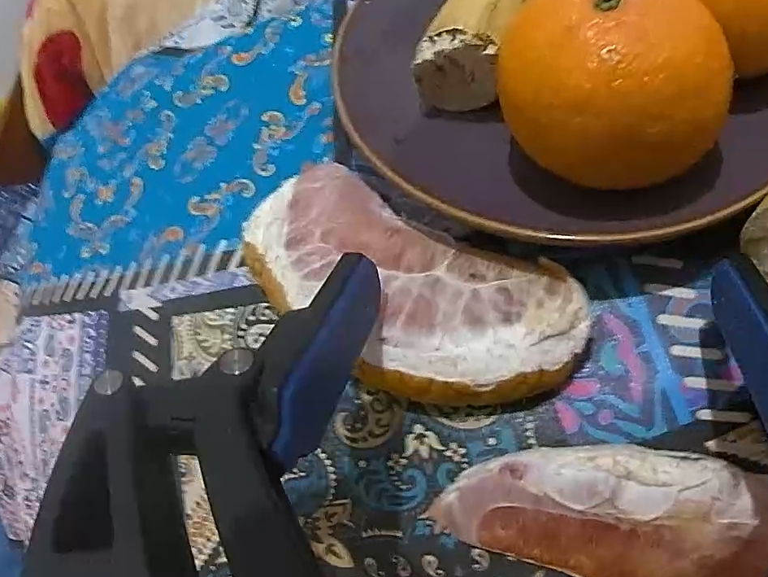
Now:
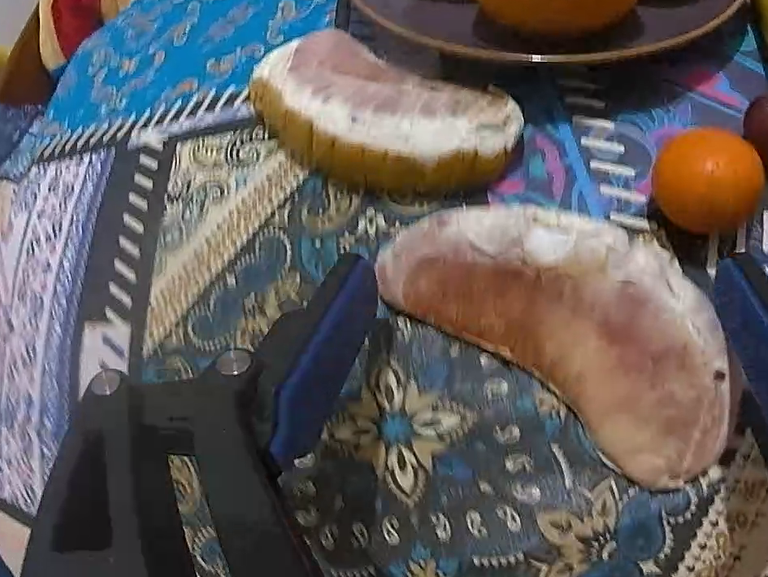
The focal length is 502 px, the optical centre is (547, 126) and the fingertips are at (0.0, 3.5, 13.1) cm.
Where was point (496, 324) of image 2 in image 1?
[587, 562]
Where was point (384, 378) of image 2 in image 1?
out of view
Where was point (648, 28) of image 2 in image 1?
[726, 151]
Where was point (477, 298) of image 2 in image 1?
[564, 542]
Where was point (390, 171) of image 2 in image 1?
[437, 393]
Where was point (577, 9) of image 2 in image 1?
[651, 166]
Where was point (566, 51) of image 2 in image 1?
[637, 220]
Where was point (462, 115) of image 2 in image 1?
[517, 320]
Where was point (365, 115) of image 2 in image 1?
[395, 333]
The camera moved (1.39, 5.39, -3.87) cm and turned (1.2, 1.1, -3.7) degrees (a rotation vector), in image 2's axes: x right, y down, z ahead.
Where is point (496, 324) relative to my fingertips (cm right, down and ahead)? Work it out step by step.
Same point in image 1: (587, 562)
Lens distortion: too large to triangulate
Depth by eye ≈ 12.0 cm
Right of the camera ≈ -1.3 cm
Down from the camera ≈ 5.0 cm
Offset = (right, down, depth) - fingertips = (-1.3, 5.0, 12.0) - (0.0, 3.5, 13.1) = (-1.3, 1.5, -1.1) cm
If I closed now, would that point be between the fingertips? maybe
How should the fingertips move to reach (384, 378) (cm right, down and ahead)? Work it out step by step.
Same point in image 1: out of view, so can't triangulate
Depth by eye ≈ 11.6 cm
Right of the camera ≈ -4.3 cm
Down from the camera ≈ 6.7 cm
Offset = (right, down, depth) - fingertips = (-4.3, 6.7, 11.6) - (0.0, 3.5, 13.1) = (-4.3, 3.2, -1.5) cm
If I closed now, would that point be between the fingertips? no
